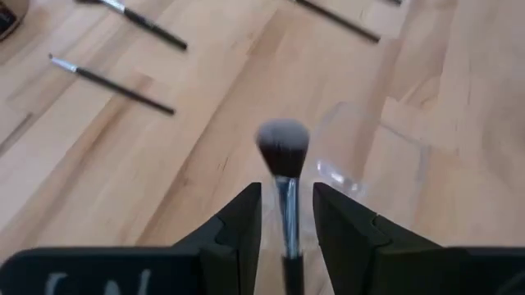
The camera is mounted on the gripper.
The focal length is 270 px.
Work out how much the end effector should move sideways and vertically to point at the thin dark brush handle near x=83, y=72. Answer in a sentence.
To face the thin dark brush handle near x=83, y=72 head-on, the hand should translate 18.0 cm left and 4.0 cm up.
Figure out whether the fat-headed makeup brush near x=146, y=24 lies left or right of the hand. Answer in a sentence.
Relative to the end effector, the fat-headed makeup brush near x=146, y=24 falls on the left.
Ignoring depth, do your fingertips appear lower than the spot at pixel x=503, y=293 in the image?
No.
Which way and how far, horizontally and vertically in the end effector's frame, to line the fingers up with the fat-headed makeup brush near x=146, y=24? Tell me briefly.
Move 13.3 cm left and 8.5 cm up.
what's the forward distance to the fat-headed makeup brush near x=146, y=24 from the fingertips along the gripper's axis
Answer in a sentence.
Along the gripper's pointing direction, the fat-headed makeup brush near x=146, y=24 lies ahead of the fingertips by 20.4 cm.
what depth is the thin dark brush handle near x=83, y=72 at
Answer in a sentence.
Seen from the camera, the thin dark brush handle near x=83, y=72 lies at a depth of 24.6 cm.
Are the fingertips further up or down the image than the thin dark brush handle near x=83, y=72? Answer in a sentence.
The fingertips are further down in the image.
